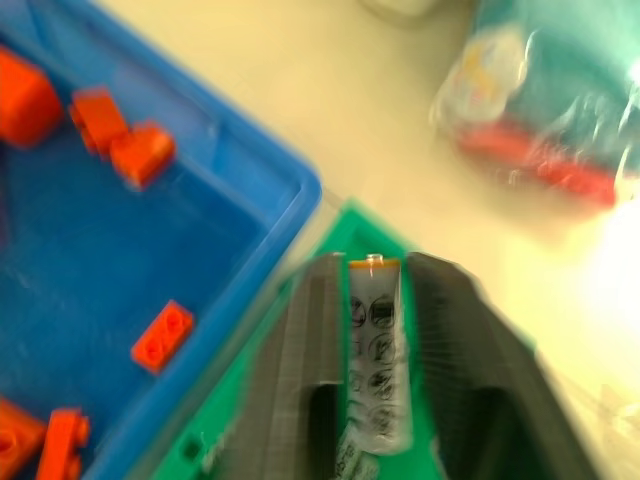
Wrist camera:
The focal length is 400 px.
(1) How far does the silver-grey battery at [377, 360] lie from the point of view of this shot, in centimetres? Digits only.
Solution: 10.2
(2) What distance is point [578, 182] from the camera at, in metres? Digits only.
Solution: 0.325
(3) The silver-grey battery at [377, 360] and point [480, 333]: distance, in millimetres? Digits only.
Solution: 40
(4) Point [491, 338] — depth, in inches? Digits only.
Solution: 2.6
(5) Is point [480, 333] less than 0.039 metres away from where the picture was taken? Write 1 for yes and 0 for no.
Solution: 0
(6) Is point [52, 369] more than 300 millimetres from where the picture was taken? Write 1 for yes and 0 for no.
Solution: 0
